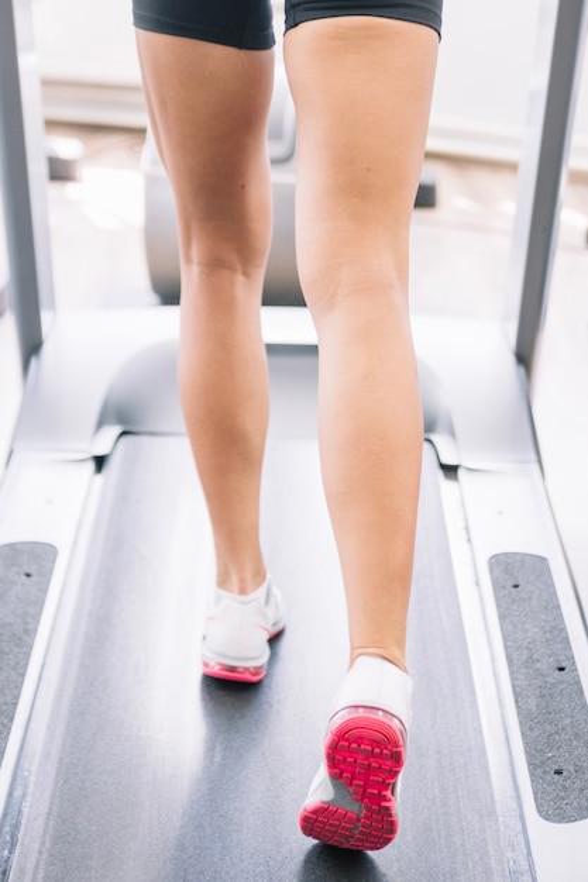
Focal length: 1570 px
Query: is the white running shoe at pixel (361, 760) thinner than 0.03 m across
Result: Nope.
